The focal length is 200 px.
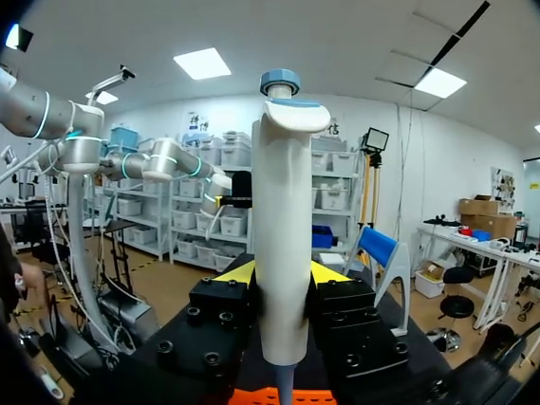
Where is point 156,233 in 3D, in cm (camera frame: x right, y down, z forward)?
(-195.2, 55.5, 300.7)

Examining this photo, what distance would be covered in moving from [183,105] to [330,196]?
286.9cm

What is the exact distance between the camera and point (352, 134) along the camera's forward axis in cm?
254.8

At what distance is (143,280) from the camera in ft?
6.190

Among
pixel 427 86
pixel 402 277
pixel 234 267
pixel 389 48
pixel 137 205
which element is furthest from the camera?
pixel 137 205

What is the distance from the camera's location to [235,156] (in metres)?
2.301

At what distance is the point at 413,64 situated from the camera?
1362 millimetres

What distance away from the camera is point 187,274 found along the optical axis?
2280 mm

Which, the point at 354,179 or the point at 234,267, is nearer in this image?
the point at 234,267

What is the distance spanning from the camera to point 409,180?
243.3cm

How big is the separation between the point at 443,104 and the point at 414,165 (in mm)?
1161

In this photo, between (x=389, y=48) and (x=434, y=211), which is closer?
(x=389, y=48)

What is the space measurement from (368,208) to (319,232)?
783 mm

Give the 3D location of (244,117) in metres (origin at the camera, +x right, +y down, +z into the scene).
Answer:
(-0.401, -1.278, 2.809)

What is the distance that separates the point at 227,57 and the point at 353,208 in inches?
95.02

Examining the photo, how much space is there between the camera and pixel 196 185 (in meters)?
2.467

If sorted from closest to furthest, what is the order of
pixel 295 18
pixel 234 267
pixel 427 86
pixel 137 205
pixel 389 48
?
pixel 234 267, pixel 295 18, pixel 389 48, pixel 427 86, pixel 137 205

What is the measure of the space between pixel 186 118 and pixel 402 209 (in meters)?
3.741

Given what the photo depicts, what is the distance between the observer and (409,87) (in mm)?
1842

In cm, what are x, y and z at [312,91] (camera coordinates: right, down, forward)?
(60.7, -162.3, 256.3)

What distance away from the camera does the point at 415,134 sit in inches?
93.70

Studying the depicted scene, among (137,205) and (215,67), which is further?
(137,205)

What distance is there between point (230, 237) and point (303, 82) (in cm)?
223.9
